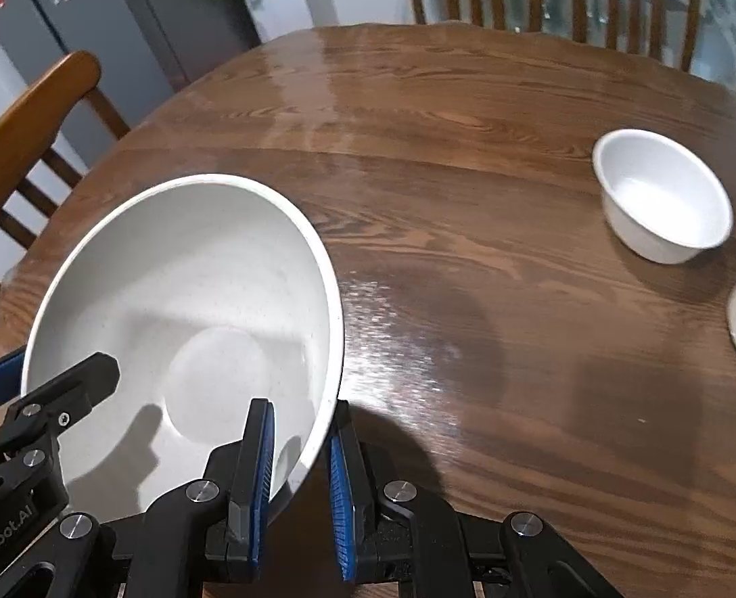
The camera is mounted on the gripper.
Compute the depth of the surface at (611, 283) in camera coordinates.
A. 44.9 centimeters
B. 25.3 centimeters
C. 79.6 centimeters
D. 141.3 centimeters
B. 25.3 centimeters

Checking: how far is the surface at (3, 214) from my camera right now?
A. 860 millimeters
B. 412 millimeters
B. 412 millimeters

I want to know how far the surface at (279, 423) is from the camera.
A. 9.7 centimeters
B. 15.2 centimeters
B. 15.2 centimeters

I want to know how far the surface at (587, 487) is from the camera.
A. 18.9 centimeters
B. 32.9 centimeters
A. 18.9 centimeters

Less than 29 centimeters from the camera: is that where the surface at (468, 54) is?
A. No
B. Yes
A. No

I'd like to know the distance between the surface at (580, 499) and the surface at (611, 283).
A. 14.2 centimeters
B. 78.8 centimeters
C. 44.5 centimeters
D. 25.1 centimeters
A. 14.2 centimeters

